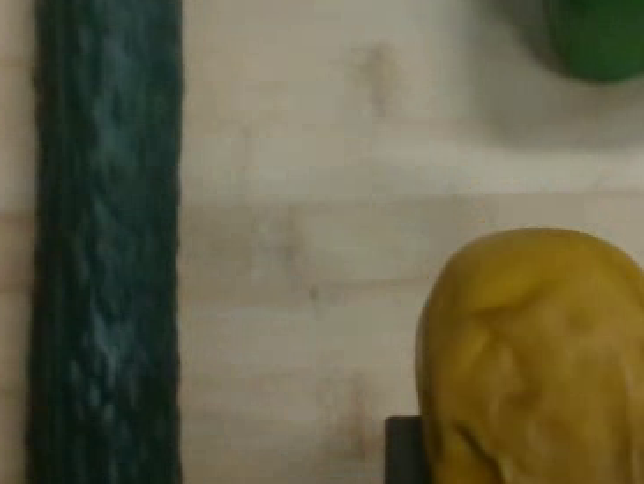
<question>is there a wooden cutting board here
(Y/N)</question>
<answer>Y.</answer>
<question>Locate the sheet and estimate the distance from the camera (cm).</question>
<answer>No sheet in this image.</answer>
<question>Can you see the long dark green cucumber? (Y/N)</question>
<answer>Y.</answer>
